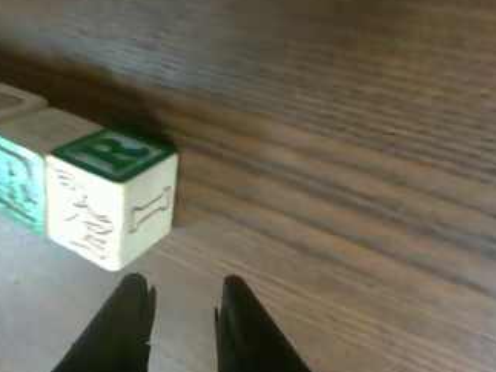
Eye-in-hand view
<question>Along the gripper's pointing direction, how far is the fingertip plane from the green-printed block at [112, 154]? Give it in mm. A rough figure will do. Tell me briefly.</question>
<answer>It's 62 mm.</answer>
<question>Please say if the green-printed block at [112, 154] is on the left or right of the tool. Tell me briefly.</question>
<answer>Looks like left.</answer>
